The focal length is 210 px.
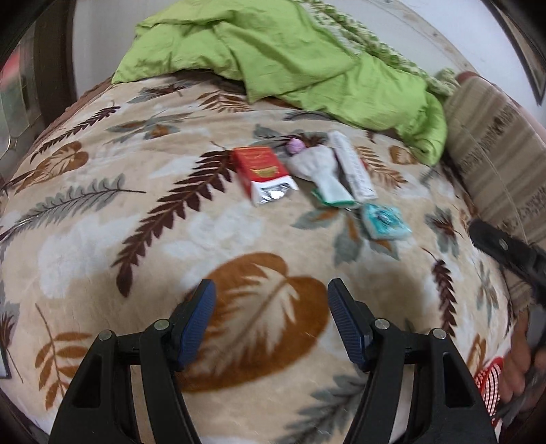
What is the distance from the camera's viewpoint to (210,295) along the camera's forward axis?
0.371ft

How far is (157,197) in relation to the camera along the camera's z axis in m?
0.211

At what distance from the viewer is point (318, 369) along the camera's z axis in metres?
0.145

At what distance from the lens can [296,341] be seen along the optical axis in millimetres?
158

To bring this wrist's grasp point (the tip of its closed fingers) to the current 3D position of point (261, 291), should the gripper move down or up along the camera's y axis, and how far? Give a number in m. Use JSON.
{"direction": "down", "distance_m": 0.022}

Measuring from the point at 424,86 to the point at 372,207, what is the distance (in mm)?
653

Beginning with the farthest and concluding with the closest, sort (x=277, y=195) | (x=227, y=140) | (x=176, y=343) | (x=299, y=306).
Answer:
(x=227, y=140), (x=277, y=195), (x=299, y=306), (x=176, y=343)

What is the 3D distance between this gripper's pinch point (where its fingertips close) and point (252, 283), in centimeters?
5.7

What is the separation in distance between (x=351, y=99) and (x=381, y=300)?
1.711 ft

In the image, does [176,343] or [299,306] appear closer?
[176,343]

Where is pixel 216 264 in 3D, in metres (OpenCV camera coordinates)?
(-0.051, 0.033, 0.185)

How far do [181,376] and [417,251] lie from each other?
0.337 meters

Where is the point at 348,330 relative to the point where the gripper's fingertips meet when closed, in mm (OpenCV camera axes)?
(35, 12, -47)

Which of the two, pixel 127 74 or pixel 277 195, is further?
pixel 127 74

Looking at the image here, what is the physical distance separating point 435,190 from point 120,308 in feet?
2.099

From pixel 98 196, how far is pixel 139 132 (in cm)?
15.0

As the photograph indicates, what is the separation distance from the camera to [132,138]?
10.25 inches

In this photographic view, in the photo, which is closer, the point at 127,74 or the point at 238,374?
the point at 238,374

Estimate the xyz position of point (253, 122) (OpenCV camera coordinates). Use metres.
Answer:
(-0.036, -0.198, 0.358)

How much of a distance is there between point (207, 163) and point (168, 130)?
0.377ft

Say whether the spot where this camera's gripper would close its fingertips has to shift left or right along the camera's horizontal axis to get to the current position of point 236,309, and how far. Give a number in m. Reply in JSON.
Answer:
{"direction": "left", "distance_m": 0.030}

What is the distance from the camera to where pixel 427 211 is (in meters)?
0.342

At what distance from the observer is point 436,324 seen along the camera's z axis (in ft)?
0.626

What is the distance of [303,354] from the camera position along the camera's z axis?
0.152m

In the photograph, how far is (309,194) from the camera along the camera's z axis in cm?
27.9

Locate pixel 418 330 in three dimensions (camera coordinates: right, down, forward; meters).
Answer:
(0.176, 0.123, 0.184)

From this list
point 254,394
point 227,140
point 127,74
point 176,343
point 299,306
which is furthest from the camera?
point 127,74
